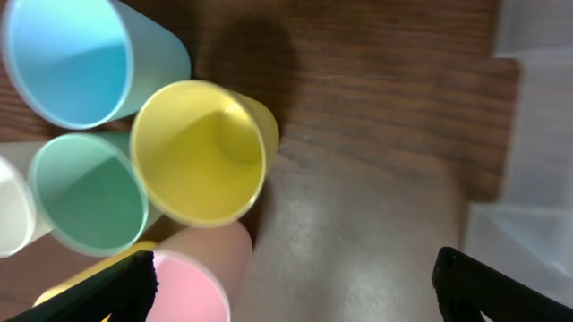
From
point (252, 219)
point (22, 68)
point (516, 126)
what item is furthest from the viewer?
point (252, 219)

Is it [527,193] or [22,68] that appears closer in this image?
[22,68]

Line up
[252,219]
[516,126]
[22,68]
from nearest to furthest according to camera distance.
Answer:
1. [22,68]
2. [516,126]
3. [252,219]

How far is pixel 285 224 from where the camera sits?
24.7cm

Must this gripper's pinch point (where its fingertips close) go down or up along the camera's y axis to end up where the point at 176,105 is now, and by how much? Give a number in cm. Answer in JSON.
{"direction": "up", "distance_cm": 6.6}

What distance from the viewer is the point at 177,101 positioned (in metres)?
0.165

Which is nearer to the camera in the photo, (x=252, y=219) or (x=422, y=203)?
(x=422, y=203)

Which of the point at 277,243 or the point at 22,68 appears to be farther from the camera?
the point at 277,243

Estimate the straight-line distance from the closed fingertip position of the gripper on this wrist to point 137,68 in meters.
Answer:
0.128

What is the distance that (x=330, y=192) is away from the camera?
0.767 ft

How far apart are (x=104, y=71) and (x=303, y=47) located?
5.46 inches

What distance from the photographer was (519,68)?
0.191 metres

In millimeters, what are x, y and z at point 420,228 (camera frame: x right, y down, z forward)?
(104, 53, 228)

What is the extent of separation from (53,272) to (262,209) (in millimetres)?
249

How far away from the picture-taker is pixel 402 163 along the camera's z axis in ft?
0.717

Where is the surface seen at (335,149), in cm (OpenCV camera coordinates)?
(3.6, -0.9, 22.5)

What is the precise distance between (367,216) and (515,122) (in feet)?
0.402

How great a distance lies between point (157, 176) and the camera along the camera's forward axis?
163 millimetres

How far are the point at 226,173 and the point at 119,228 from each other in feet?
0.257

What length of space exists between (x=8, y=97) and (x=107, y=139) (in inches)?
7.38

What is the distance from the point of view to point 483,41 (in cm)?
19.1

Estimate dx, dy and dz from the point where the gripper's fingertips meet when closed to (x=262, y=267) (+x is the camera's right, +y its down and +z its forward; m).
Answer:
(-0.022, 0.062, 0.165)

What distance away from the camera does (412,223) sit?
0.748 feet

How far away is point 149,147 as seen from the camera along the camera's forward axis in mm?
160

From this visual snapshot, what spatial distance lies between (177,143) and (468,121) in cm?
19.9

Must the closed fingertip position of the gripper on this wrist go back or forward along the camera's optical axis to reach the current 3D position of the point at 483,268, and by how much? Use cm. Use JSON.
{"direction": "back", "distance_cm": 2.0}

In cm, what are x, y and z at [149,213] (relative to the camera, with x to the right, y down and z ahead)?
(-8.1, 3.0, 16.9)
